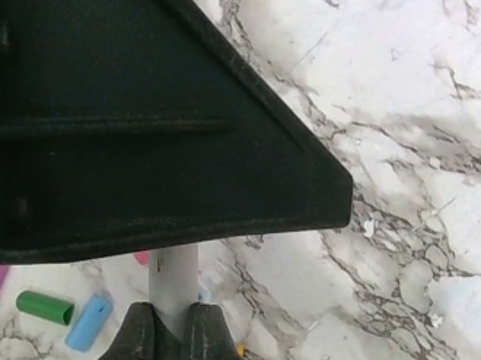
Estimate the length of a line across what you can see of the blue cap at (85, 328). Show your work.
Actual size: about 3.2 cm
Edges: (74, 348), (105, 297)
Apparent size = sqrt((105 - 74)^2 + (348 - 297)^2) = 60 px
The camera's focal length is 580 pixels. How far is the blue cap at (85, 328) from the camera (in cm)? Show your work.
Distance from the camera = focal length * actual size / apparent size = 580 * 3.2 / 60 = 30.9 cm
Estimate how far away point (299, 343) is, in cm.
29.1
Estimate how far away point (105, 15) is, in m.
0.107
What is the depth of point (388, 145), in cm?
29.7
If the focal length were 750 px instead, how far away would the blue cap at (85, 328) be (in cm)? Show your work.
Distance from the camera = focal length * actual size / apparent size = 750 * 3.2 / 60 = 40.0 cm
